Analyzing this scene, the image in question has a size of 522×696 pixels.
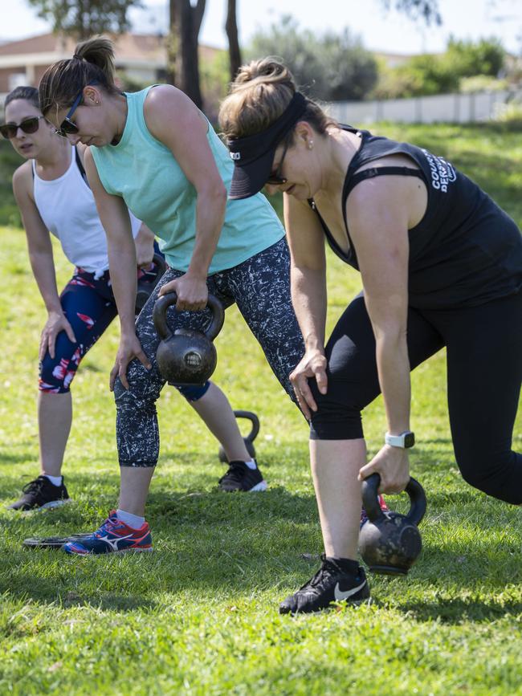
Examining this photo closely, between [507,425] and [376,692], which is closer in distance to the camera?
[376,692]

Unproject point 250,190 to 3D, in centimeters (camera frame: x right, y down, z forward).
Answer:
(-4, -51, 301)

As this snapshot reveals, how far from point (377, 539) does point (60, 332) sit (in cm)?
274

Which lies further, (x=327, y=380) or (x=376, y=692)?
(x=327, y=380)

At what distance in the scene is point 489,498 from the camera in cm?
496

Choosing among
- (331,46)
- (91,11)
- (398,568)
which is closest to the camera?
(398,568)

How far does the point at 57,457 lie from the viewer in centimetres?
534

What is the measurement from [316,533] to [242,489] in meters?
1.07

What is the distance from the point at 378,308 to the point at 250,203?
1.70 m

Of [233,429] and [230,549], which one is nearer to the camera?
[230,549]

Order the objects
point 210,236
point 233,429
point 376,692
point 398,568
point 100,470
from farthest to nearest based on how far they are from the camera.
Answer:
point 100,470 > point 233,429 > point 210,236 > point 398,568 > point 376,692

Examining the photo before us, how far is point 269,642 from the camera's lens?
2830 mm

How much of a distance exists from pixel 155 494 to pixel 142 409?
4.27 ft

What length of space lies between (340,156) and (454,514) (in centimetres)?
227

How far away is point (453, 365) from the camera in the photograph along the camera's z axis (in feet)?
10.4

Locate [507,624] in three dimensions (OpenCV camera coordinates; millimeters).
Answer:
(779, 872, 2939)

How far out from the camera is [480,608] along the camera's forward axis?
3121 mm

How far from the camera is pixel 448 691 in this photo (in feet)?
8.11

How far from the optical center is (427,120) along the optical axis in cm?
3684

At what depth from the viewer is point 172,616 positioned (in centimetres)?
321

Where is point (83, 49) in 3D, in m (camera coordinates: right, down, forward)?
(-0.76, -1.28, 3.98)

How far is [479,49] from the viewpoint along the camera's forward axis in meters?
50.6

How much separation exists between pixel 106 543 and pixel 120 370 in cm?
77
